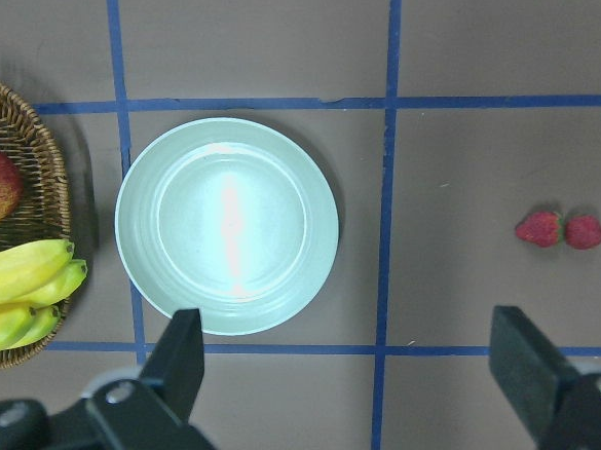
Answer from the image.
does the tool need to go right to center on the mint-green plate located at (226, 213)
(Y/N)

N

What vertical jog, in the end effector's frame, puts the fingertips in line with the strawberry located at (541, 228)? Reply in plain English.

Move 3.7 centimetres down.

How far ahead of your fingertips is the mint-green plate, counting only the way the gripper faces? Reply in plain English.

About 28.2 centimetres, forward only.

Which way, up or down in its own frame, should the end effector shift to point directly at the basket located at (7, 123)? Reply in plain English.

Move up.

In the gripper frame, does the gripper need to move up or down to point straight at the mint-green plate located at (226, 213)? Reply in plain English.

Move down.

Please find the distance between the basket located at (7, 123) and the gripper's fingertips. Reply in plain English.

40.8 centimetres from the fingertips.

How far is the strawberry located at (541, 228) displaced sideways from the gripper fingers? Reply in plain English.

From here, 18.3 centimetres to the right.

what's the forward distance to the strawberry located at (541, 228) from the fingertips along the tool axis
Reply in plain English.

About 25.9 centimetres, forward only.

